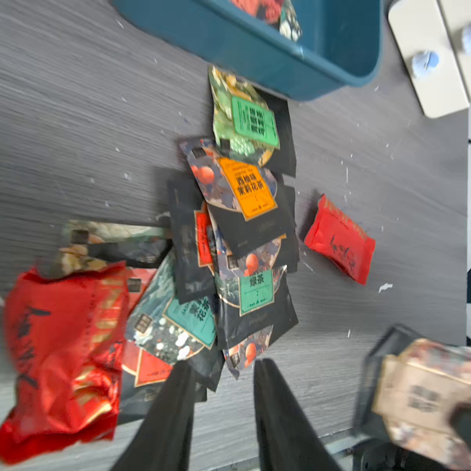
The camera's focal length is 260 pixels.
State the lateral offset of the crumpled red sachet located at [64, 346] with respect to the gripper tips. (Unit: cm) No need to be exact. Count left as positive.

7

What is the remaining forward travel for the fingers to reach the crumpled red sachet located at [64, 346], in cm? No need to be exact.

2

